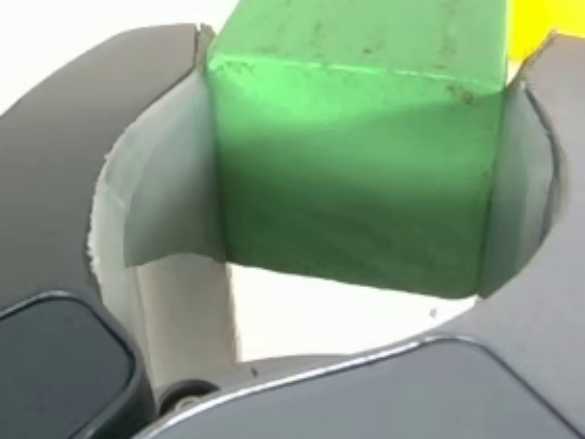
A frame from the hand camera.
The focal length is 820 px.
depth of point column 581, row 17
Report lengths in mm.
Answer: 179 millimetres
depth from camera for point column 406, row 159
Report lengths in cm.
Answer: 10.4 centimetres
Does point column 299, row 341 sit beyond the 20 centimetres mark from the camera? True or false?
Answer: true
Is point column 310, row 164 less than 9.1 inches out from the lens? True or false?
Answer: true
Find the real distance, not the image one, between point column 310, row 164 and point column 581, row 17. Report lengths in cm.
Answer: 10.1 centimetres
